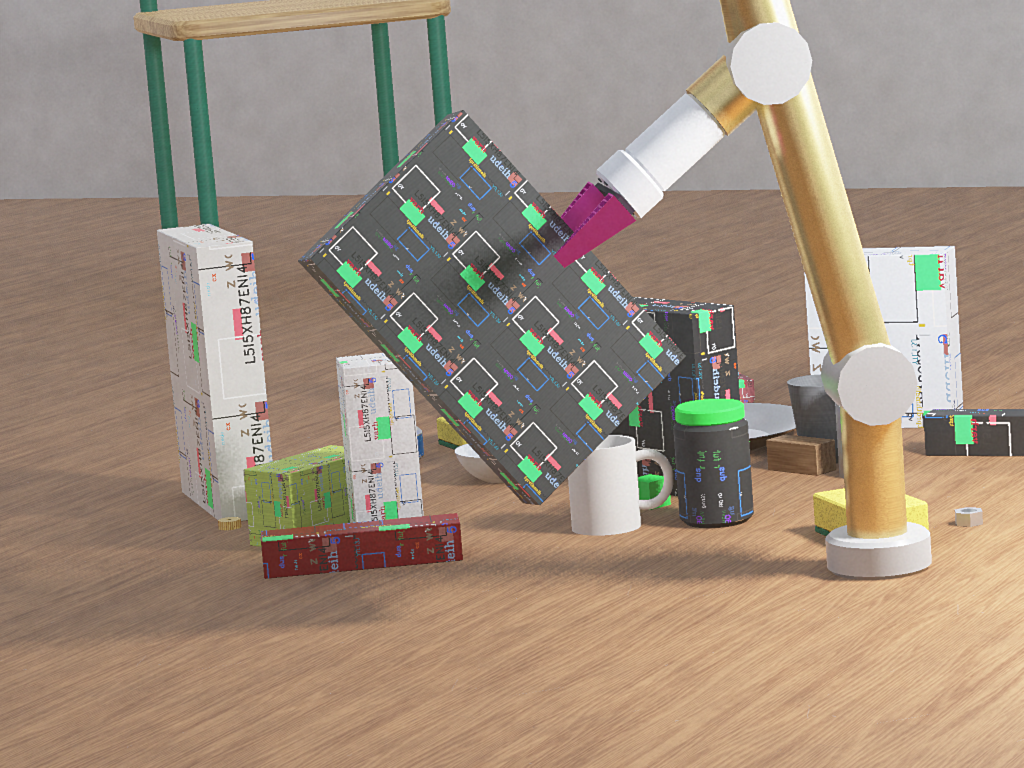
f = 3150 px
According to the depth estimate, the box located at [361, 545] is 311 centimeters from the camera.
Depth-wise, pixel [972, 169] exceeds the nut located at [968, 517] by 265 centimeters.
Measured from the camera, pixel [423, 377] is 283 centimeters away.
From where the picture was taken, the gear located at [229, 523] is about 334 centimeters away.
